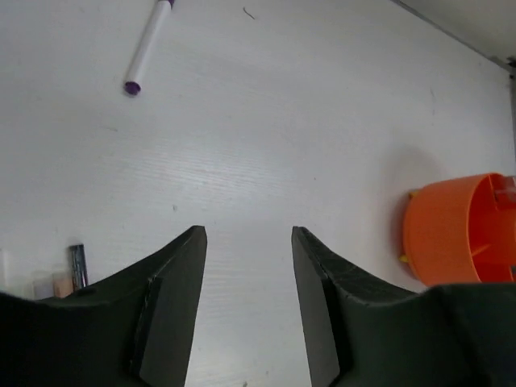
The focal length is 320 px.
Q1. Coming at the lilac pen seen at column 139, row 72 from the side nearest the gripper: is that from the left or right in the image?
A1. right

Q2. Which half of the photo could be discarded by mistake without losing the purple cap seen at column 131, row 88, left or right?
A2. right

